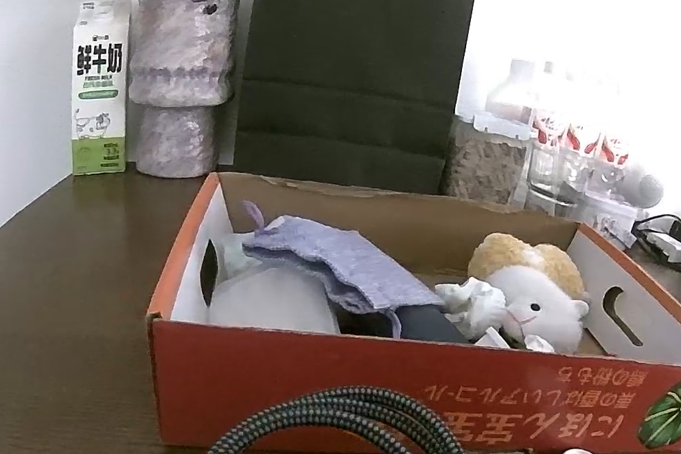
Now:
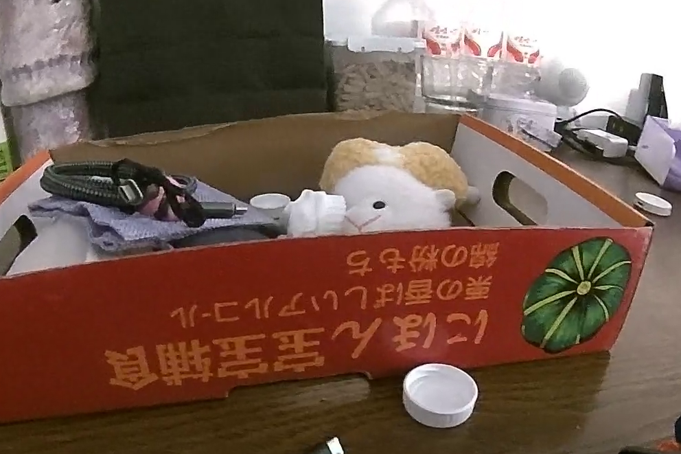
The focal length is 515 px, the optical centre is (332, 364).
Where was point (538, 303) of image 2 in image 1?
[654, 415]
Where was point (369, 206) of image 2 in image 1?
[527, 306]
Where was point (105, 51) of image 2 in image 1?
[244, 74]
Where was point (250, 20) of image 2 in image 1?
[391, 80]
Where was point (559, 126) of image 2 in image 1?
[634, 227]
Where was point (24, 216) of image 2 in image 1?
[211, 240]
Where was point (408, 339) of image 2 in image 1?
[569, 430]
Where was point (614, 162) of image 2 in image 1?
[675, 268]
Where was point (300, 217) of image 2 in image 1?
[480, 308]
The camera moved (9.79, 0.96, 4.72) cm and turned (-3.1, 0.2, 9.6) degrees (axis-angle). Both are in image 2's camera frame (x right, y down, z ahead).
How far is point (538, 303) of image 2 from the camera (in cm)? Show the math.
Match in image 1: (654, 415)
Lens distortion: too large to triangulate
Depth by eye: about 20.8 cm
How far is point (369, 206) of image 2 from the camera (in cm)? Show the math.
Match in image 1: (527, 306)
Lens distortion: too large to triangulate
Depth by eye: about 27.2 cm
